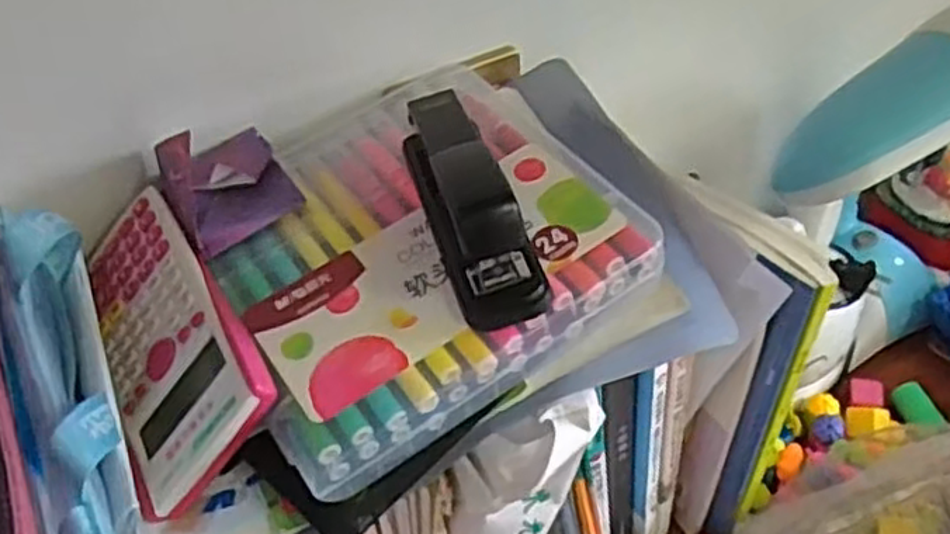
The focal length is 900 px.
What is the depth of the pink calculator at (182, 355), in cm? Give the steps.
Edge pixels: (146, 186), (214, 478)
Actual size ≈ 13.8 cm
Size in the image = √((214 - 146)² + (478 - 186)²) = 300 px
Depth = focal length × actual size / size in the image = 900 × 13.8 / 300 = 41.4 cm
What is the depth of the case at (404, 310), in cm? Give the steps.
Edge pixels: (265, 429), (617, 189)
Actual size ≈ 20.7 cm
Size in the image = √((617 - 265)² + (429 - 189)²) = 426 px
Depth = focal length × actual size / size in the image = 900 × 20.7 / 426 = 43.7 cm
